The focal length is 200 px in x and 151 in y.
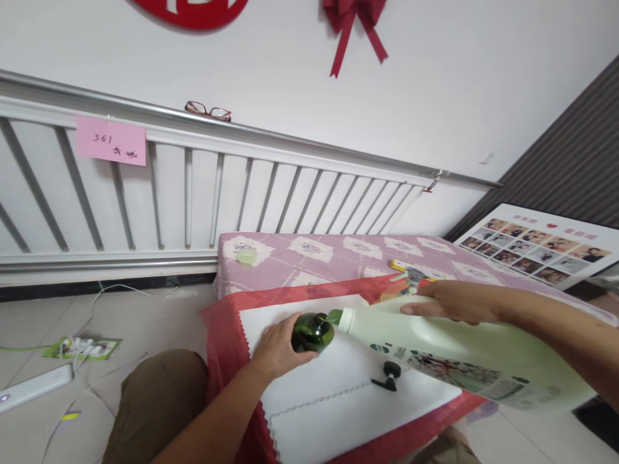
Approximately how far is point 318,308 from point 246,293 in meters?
0.20

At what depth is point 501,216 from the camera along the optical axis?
1.56 metres

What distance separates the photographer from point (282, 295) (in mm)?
580

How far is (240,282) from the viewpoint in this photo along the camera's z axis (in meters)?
0.58

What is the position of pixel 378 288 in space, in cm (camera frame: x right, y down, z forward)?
(23.5, 26.4, 74.6)

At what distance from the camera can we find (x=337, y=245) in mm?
1001

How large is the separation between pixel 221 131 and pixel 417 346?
79.7cm

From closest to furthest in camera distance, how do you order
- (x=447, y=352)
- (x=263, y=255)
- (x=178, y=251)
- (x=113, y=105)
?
(x=447, y=352), (x=113, y=105), (x=263, y=255), (x=178, y=251)

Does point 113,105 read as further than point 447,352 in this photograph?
Yes

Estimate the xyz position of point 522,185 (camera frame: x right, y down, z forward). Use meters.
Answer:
(1.354, -0.394, 1.510)

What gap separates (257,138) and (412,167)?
804mm

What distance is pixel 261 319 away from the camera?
47.3cm

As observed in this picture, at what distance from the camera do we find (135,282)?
0.90m

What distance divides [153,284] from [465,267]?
63.47 inches

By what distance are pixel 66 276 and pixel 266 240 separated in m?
0.89

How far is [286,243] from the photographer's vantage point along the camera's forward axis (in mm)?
890

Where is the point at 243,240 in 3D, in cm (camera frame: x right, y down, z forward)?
(-28.0, 4.6, 81.6)

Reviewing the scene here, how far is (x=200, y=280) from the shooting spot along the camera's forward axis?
1.12 meters

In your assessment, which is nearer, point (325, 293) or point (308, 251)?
point (325, 293)

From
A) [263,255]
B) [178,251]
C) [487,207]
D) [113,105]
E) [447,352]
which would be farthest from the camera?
[487,207]

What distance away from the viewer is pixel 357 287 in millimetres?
717

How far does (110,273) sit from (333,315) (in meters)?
1.05

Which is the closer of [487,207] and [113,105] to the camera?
[113,105]
